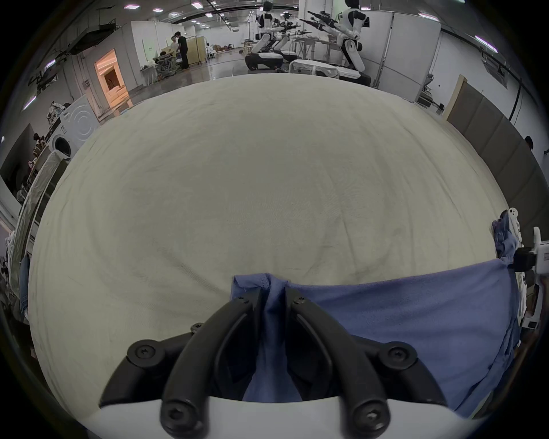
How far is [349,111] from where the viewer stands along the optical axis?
24.0 centimetres

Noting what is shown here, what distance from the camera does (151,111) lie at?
0.948 ft

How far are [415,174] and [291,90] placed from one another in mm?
307

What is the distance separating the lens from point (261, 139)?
183 mm

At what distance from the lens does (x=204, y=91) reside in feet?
1.033

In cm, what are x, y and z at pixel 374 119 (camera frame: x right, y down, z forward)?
(19.1, -19.3, 23.5)

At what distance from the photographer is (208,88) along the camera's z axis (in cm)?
32.7

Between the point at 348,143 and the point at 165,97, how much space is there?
0.564 m

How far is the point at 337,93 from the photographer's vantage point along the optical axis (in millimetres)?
304

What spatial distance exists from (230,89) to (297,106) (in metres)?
0.207

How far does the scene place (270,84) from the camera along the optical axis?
12.43 inches

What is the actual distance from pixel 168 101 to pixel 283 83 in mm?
318

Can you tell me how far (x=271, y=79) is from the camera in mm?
346

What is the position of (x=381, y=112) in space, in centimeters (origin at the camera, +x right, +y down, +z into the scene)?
(24.5, -24.9, 26.7)

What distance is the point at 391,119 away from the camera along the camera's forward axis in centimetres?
25.6

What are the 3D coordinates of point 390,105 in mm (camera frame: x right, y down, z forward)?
(352, -349, 326)

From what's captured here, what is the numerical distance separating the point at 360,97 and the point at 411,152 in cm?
25.1
